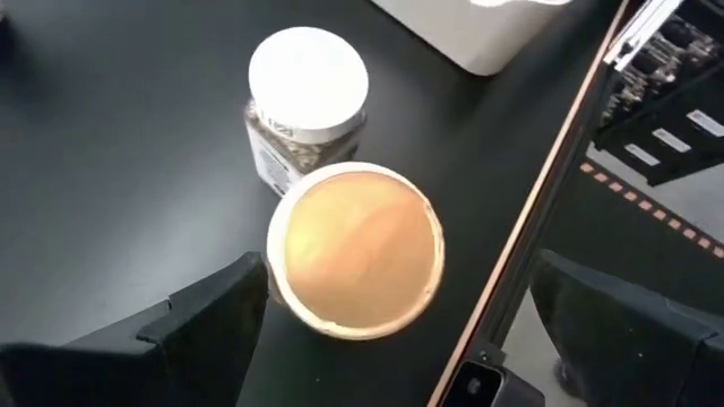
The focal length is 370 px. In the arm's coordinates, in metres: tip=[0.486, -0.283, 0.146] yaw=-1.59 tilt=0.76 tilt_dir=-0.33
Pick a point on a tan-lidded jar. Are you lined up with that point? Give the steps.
Tan-lidded jar: at (355, 249)
Going straight down, the gripper lands at: (384, 281)
Error right in the image ≈ -0.009 m
Error up in the image ≈ 0.011 m
Image right, in the arm's axes = (cos(yaw), sin(yaw)) = (cos(-1.59), sin(-1.59)) = (-0.019, -1.000)
Image up, in the arm's axes = (-sin(yaw), cos(yaw)) = (1.000, -0.019)
Move = error right × image right + error up × image up = -0.009 × (-0.019, -1.000) + 0.011 × (1.000, -0.019) = (0.011, 0.009) m
Target = tip + move = (0.486, -0.283) + (0.011, 0.009) = (0.497, -0.274) m
Length of the move = √(0.011² + 0.009²) = 0.014 m
Lined up (within 0.02 m)? 0.014 < 0.02, so yes
